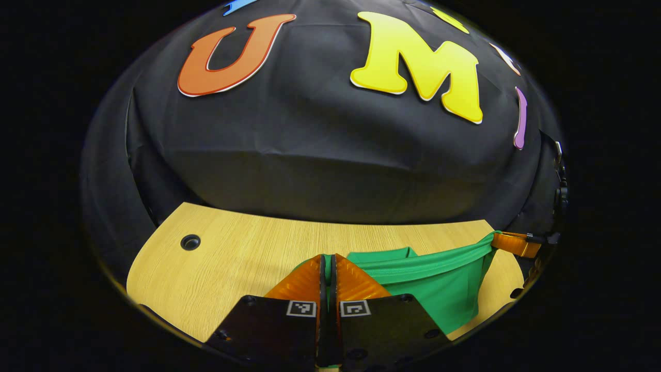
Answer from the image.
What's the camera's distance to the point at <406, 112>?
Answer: 25.3 centimetres or so.
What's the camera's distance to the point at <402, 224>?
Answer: 40.1 centimetres or so.
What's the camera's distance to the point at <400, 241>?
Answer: 34.7 centimetres or so.
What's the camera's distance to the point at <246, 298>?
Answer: 6.1 centimetres or so.
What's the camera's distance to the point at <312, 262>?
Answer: 12.2 centimetres or so.
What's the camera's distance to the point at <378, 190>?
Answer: 35.0 centimetres or so.
